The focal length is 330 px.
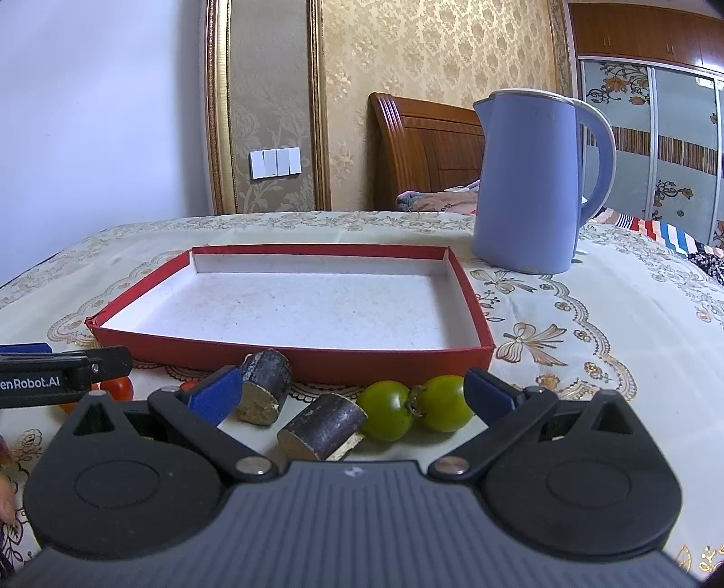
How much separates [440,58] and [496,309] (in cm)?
155.3

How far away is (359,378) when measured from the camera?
0.208 m

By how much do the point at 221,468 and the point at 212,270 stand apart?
37.9cm

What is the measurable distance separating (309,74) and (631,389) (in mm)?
1184

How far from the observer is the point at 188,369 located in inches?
9.09

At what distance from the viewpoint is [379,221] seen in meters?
0.608

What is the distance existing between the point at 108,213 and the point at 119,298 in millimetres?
797

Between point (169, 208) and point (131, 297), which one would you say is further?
point (169, 208)

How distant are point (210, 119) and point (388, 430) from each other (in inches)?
39.13

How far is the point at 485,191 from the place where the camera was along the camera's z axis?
41.1 centimetres

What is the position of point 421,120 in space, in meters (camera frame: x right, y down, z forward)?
(0.288, -0.698, 1.280)

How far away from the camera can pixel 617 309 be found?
0.282 metres

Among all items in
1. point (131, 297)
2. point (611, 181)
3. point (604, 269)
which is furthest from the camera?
point (604, 269)

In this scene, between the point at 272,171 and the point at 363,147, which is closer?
the point at 272,171

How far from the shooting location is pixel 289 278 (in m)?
0.376

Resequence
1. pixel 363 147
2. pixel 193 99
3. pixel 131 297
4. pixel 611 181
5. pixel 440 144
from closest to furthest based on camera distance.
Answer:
1. pixel 131 297
2. pixel 611 181
3. pixel 193 99
4. pixel 363 147
5. pixel 440 144

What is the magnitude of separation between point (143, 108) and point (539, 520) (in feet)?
3.835

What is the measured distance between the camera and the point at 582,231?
1.839 feet

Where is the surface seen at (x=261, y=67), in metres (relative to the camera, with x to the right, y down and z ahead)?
(-0.291, -0.696, 0.881)

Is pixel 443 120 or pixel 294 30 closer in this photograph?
pixel 294 30

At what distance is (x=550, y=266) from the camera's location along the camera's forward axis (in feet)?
1.237

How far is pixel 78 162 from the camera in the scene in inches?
28.00

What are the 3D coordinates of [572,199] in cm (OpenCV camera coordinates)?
(28.1, -11.1, 35.3)
